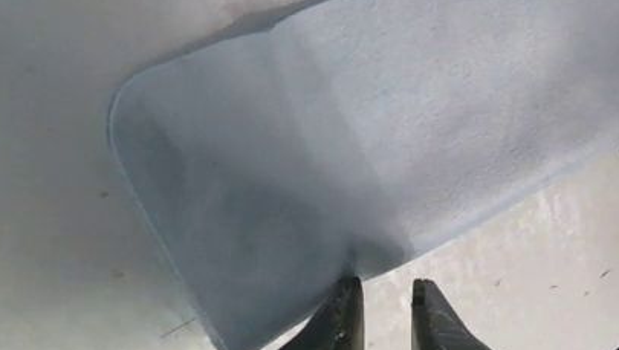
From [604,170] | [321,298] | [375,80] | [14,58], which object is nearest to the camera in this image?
[14,58]

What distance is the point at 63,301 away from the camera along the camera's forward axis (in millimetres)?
121

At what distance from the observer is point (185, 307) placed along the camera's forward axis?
134 mm

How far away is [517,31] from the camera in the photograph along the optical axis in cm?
13.4

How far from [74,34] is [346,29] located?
44 mm

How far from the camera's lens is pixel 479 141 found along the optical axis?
14.5 cm

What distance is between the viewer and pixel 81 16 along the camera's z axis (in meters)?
0.099

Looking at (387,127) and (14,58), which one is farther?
(387,127)

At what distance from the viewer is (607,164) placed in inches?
6.90

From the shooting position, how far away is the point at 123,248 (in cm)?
12.1

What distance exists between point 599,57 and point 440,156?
1.83 inches

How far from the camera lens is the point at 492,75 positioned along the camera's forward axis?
13.7 centimetres

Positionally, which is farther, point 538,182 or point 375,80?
point 538,182

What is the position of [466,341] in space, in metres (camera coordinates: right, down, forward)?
(0.025, 0.026, 0.099)

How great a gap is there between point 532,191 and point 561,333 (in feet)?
0.257

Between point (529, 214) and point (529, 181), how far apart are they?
0.014m

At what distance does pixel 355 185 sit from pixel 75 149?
54mm

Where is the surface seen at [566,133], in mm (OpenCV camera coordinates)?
(64, -10, 157)

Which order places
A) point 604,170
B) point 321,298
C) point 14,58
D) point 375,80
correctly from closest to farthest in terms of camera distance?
point 14,58 < point 375,80 < point 321,298 < point 604,170

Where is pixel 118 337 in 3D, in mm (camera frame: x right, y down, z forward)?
(-36, 31, 130)

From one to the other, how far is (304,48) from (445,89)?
0.034m

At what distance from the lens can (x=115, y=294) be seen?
125mm

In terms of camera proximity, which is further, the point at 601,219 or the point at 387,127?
the point at 601,219
